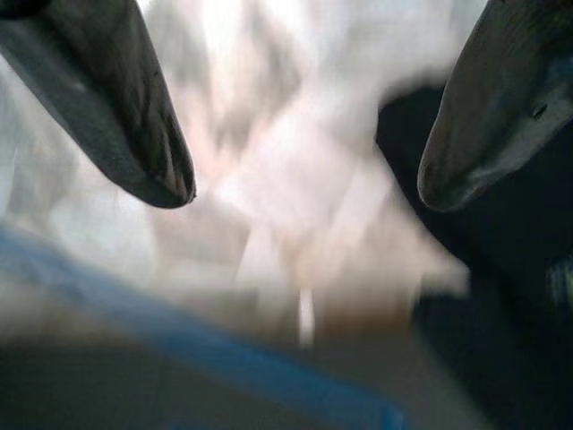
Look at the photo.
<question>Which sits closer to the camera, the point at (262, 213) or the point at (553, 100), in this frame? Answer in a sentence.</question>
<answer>The nearer one is the point at (553, 100).</answer>
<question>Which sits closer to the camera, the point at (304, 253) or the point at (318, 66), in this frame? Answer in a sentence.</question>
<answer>The nearer one is the point at (318, 66).</answer>
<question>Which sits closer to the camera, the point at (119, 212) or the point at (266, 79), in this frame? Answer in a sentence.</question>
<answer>The nearer one is the point at (266, 79).</answer>
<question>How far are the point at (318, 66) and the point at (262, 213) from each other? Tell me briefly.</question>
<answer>Around 15.4 inches.</answer>
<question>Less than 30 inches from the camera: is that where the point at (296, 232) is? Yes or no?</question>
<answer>no</answer>
